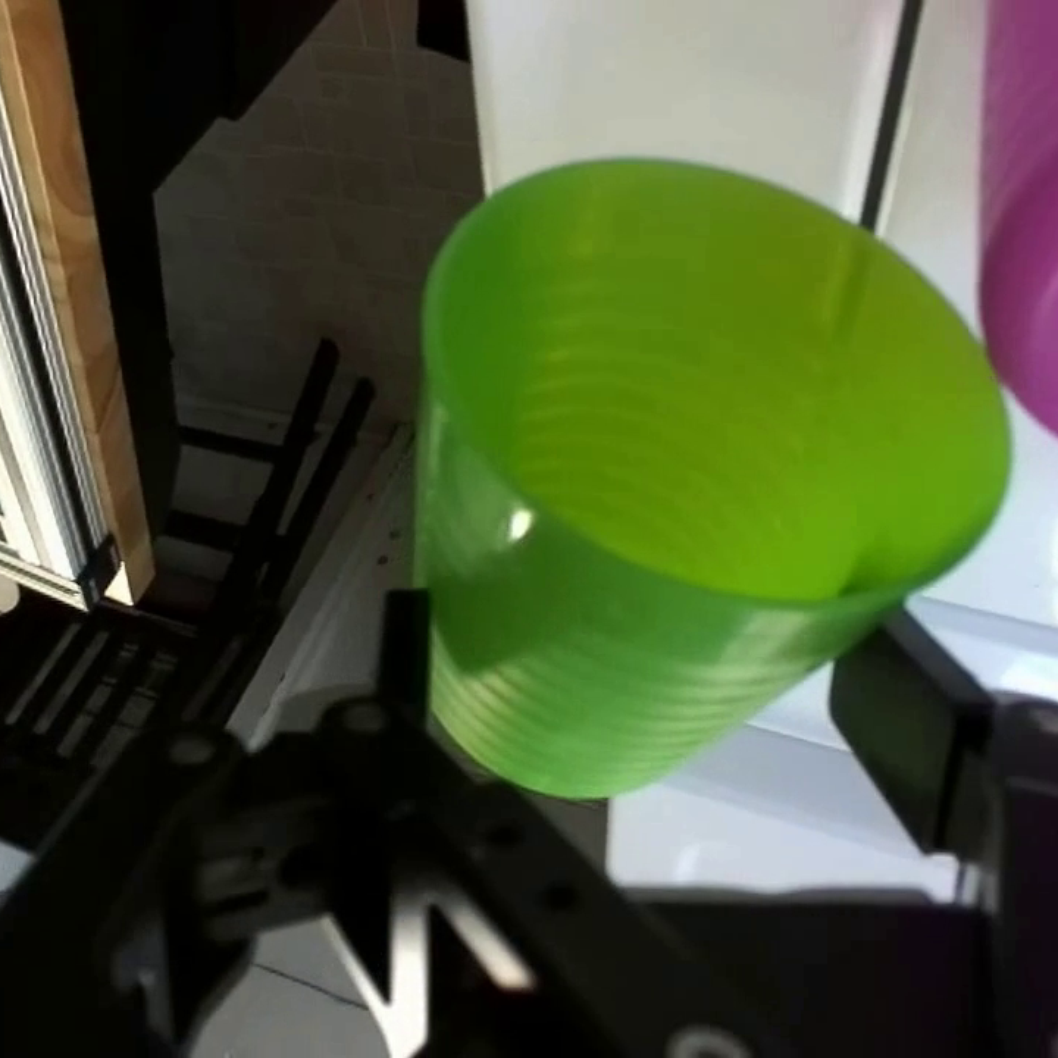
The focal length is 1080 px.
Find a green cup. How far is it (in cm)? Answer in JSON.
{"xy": [707, 454], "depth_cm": 18.0}
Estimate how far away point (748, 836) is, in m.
0.457
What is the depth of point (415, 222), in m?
1.520
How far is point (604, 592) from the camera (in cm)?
12.3
